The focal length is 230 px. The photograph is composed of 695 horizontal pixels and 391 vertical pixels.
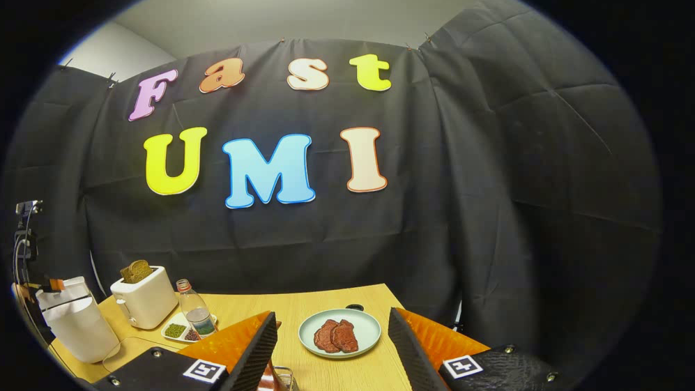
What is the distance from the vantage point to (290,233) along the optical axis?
816 mm

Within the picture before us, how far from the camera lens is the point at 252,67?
856mm

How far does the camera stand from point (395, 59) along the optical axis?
103.0 cm

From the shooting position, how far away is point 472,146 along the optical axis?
2.396 feet

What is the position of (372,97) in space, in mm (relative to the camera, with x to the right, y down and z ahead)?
(123, -521, 953)

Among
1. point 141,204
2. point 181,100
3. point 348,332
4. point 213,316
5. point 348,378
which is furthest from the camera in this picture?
point 181,100

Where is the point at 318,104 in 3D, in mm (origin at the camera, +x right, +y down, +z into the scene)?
(-117, -447, 896)

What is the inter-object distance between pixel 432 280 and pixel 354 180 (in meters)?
0.537

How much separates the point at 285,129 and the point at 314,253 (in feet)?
1.879

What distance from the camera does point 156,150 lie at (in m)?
0.706

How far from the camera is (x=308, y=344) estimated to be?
39.4 centimetres

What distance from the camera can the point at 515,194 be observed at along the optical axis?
583 mm

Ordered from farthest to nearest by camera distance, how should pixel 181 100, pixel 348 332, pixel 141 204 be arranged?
pixel 181 100 → pixel 141 204 → pixel 348 332

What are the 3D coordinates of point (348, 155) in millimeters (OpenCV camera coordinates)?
(4, -181, 888)

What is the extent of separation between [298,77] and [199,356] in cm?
111.6

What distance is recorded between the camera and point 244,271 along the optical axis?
770 mm

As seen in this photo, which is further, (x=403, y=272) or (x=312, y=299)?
(x=403, y=272)

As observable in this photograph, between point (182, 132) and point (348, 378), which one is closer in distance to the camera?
point (348, 378)

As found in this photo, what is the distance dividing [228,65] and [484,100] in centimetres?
115.6

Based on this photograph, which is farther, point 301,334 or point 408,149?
point 408,149

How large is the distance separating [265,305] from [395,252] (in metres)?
0.551

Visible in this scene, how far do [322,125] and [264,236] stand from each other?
21.90 inches

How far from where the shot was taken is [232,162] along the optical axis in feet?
2.609
